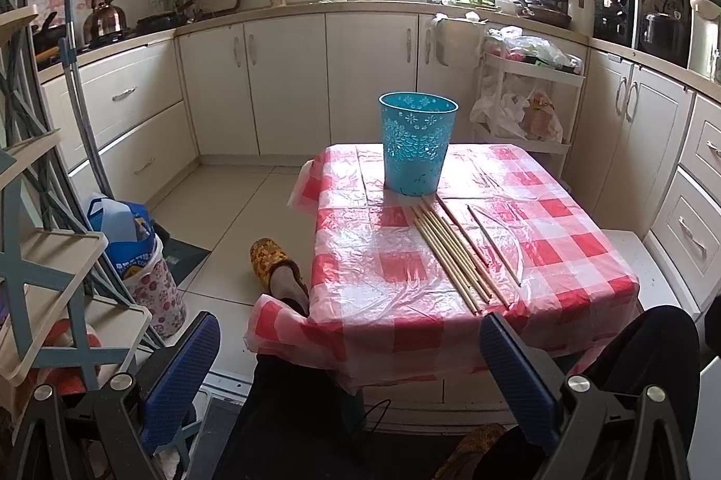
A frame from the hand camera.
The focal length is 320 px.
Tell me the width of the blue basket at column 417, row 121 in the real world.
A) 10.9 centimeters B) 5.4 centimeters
A
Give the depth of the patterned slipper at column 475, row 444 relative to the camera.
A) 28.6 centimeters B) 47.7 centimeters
B
